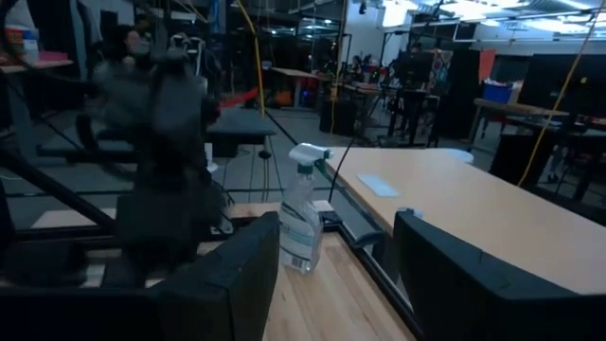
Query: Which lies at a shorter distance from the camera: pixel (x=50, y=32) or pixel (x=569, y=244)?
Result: pixel (x=569, y=244)
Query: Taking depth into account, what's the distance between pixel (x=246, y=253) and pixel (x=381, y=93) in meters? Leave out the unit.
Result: 4.795
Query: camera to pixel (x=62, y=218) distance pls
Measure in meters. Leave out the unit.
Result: 0.717
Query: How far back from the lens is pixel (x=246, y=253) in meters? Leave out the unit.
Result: 0.072
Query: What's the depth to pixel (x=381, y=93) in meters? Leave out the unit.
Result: 4.571
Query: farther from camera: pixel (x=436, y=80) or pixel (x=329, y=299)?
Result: pixel (x=436, y=80)
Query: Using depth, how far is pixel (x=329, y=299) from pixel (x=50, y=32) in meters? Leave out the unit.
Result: 4.063
